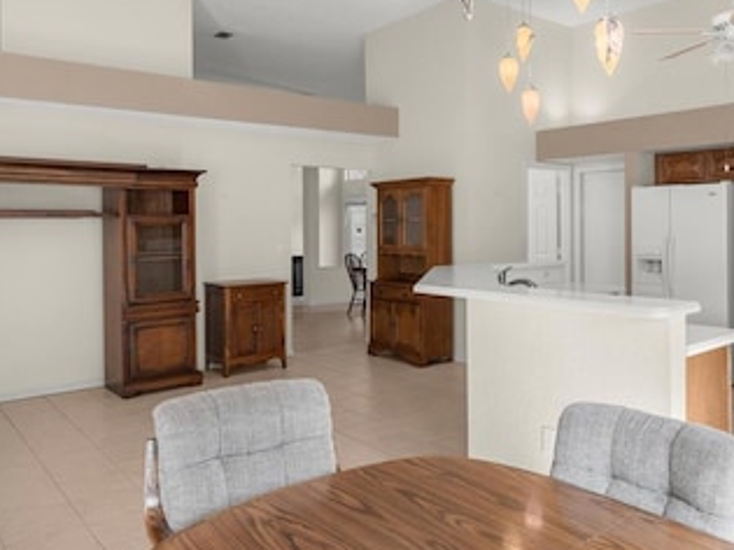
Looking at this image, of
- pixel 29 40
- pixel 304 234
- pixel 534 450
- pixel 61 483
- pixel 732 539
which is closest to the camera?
pixel 732 539

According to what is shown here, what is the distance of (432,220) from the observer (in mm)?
6385

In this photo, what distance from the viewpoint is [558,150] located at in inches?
260

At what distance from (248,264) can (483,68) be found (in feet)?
10.2

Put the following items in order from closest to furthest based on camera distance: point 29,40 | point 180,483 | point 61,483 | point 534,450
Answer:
point 180,483, point 534,450, point 61,483, point 29,40

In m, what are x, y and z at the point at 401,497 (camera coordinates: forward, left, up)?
(1.59, -0.09, -0.52)

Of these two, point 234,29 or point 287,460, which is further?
point 234,29

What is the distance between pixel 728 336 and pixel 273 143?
4899 mm

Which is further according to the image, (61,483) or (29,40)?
(29,40)

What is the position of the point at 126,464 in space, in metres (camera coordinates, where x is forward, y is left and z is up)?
(4.07, 1.37, -1.08)

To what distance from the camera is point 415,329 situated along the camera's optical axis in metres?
6.42

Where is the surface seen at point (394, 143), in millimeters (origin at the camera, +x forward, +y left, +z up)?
(7161, -343, 1493)

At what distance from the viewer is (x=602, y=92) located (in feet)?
21.5

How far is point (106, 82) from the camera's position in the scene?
5331 mm

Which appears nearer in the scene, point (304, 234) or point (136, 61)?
point (136, 61)

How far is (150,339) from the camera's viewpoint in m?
5.65

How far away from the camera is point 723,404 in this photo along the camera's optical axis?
10.0ft

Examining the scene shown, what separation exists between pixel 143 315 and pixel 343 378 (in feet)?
5.89

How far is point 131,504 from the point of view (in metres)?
3.51

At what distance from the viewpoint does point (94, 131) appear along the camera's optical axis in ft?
18.8

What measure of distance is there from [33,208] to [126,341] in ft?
4.39

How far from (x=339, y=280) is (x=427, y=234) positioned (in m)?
4.98

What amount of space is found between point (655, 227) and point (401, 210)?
8.29 feet
